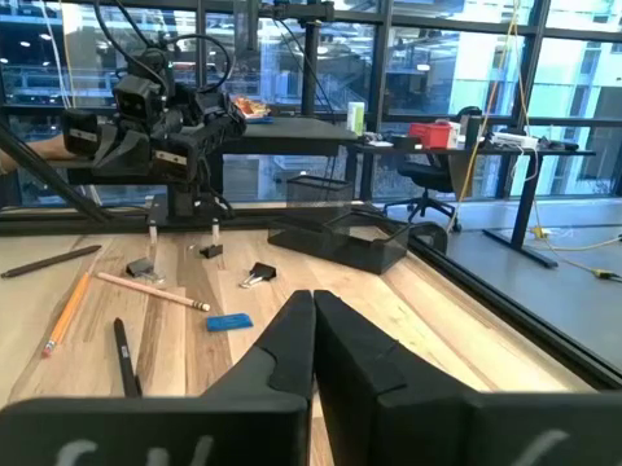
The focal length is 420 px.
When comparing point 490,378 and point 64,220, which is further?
point 64,220

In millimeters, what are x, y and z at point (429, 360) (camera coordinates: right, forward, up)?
(115, 423, -125)

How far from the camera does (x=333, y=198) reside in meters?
0.69

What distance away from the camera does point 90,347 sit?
1.302 ft

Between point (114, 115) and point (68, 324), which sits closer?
point (68, 324)

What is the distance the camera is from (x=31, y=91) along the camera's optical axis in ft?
9.75

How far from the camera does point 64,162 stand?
27.69 inches

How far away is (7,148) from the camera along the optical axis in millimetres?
602

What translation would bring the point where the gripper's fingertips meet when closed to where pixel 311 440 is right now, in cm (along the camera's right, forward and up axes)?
(-0.2, 20.4, -13.6)

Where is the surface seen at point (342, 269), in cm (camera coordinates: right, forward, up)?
(4.4, 61.4, -5.3)

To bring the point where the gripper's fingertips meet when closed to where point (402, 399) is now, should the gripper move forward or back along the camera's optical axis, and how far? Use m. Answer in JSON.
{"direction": "back", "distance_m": 0.054}

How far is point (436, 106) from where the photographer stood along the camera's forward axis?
12.580 ft

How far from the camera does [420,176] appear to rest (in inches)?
135.30

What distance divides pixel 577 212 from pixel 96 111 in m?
4.49

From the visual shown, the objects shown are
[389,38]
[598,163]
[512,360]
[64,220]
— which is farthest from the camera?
[598,163]

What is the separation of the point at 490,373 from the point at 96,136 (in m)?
0.55

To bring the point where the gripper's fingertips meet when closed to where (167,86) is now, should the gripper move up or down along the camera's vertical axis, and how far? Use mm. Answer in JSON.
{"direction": "up", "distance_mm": 213}

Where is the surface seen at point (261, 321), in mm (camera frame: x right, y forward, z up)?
(-56, 466, -98)

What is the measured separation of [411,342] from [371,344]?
39.8 cm

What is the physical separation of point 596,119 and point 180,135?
4.94 meters

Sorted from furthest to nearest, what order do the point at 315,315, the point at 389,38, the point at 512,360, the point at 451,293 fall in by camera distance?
the point at 389,38
the point at 451,293
the point at 512,360
the point at 315,315

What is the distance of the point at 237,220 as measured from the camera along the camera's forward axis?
0.75 meters

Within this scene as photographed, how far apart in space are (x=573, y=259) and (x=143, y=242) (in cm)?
313.5

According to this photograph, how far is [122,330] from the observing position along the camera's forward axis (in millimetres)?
420

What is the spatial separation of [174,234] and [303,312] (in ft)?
2.14

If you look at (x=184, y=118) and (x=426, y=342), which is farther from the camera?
(x=184, y=118)

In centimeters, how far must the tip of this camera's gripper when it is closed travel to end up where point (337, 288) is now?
45.4
